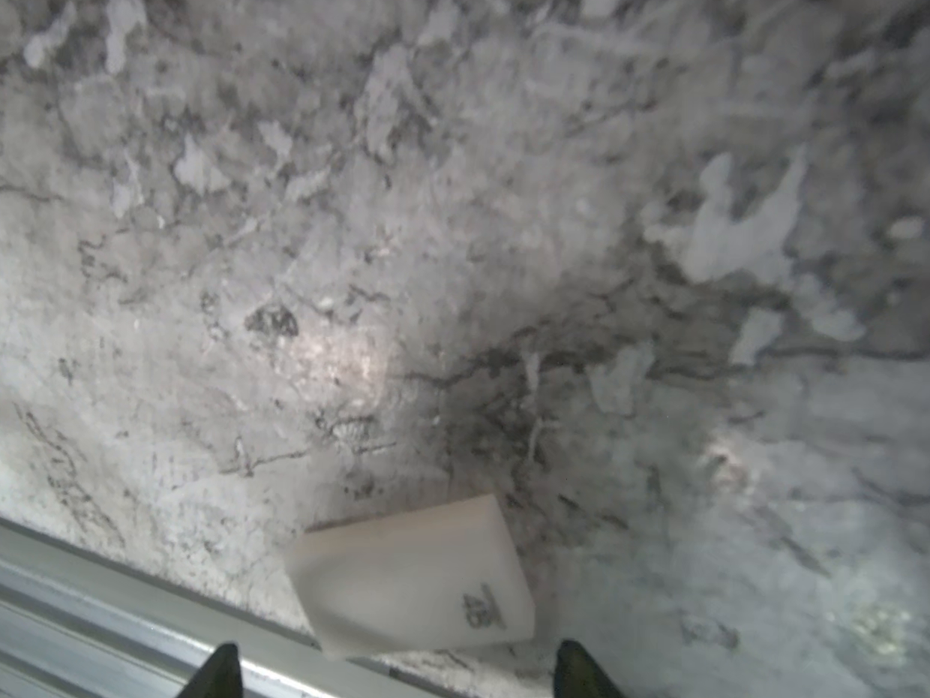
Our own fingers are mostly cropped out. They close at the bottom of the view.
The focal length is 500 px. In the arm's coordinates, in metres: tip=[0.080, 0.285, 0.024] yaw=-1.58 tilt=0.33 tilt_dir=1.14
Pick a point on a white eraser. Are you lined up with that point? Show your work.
White eraser: pixel (415, 579)
Spot straight below the gripper: (411, 657)
Gap right in the image ~ 0.000 m
Gap up in the image ~ 0.017 m
Image right, in the arm's axes = (cos(yaw), sin(yaw)) = (cos(-1.58), sin(-1.58)) = (-0.009, -1.000)
Image up, in the arm's axes = (-sin(yaw), cos(yaw)) = (1.000, -0.009)
Move = gap right * image right + gap up * image up = 0.000 * (-0.009, -1.000) + 0.017 * (1.000, -0.009) = (0.017, 0.000) m
New position = tip + move = (0.080, 0.285) + (0.017, 0.000) = (0.097, 0.285) m
Length of the move = sqrt(0.017**2 + 0.000**2) = 0.017 m
Lined up (within 0.02 m)? 0.017 < 0.02, so yes
